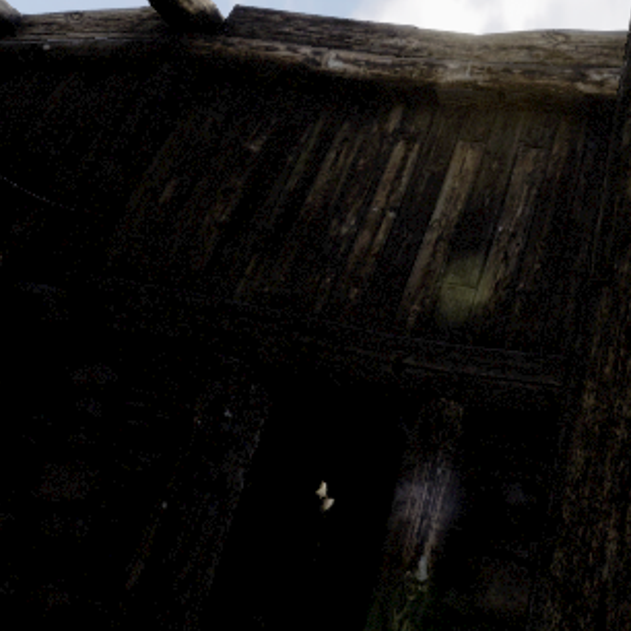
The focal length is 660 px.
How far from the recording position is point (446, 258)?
14.6ft

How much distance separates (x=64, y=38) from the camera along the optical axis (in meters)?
6.84

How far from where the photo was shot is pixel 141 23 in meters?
6.77

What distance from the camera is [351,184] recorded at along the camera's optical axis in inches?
200

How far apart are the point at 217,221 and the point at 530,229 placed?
2.30 m

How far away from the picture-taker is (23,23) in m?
7.45

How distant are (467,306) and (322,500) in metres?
7.53

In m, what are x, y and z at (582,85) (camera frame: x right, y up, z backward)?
(1.97, 1.69, -4.74)

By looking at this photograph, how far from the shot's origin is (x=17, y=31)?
7.38 meters

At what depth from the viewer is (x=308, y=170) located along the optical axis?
5284 mm

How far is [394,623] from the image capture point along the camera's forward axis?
331cm

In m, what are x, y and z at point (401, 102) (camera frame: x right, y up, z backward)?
(0.71, 1.68, -5.38)

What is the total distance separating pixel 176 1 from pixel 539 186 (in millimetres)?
3505

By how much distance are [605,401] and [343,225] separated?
360 cm

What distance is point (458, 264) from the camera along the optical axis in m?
4.39

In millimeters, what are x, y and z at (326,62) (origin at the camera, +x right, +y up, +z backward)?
(142, 2019, -5640)

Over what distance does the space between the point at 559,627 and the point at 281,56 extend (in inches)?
211
